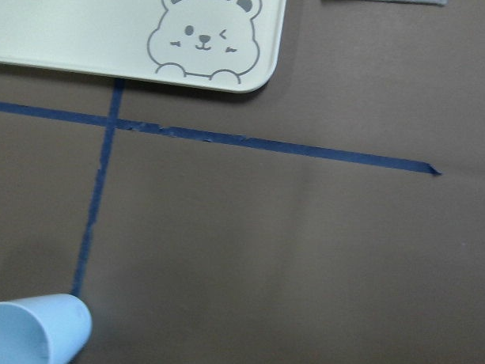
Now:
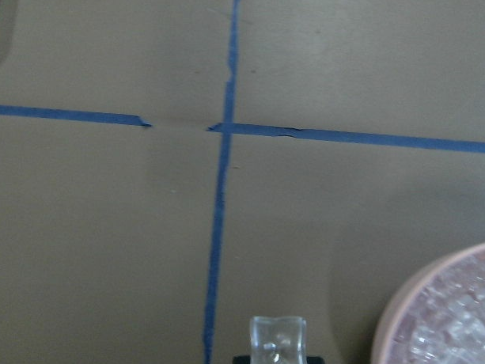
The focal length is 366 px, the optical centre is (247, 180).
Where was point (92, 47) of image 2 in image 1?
[376, 87]
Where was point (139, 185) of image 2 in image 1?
[428, 235]
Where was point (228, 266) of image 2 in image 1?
out of view
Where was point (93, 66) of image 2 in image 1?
[378, 108]
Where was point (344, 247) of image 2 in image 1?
out of view
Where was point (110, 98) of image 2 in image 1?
[396, 142]
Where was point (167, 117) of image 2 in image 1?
[457, 166]
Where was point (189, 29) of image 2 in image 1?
[480, 75]
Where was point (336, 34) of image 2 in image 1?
out of view
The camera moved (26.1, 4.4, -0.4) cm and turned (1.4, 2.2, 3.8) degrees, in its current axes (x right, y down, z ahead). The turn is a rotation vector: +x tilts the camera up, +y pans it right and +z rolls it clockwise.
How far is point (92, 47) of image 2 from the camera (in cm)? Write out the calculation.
Match in image 1: (376, 87)
Lens distortion: small
With the camera's turn undone = (376, 87) rotated by (-1.4, -2.2, -3.8) degrees = (354, 90)
Parallax in x = 354 - 92 = 262 px
Pixels from centre = 354 - 247 = 107 px
Depth = (focal length · move right - pixels from centre · move ahead) / parallax = (366 · 26.1 - 107 · (-0.4)) / 262 = (9552.6 - (-42.8)) / 262 = 9595.4 / 262 = 36.6 cm
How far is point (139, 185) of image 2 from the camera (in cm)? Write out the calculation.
Match in image 1: (428, 235)
Lens distortion: small
With the camera's turn undone = (428, 235) rotated by (-1.4, -2.2, -3.8) degrees = (415, 232)
Parallax in x = 415 - 139 = 276 px
Pixels from centre = 415 - 247 = 168 px
Depth = (focal length · move right - pixels from centre · move ahead) / parallax = (366 · 26.1 - 168 · (-0.4)) / 276 = (9552.6 - (-67.2)) / 276 = 9619.8 / 276 = 34.9 cm
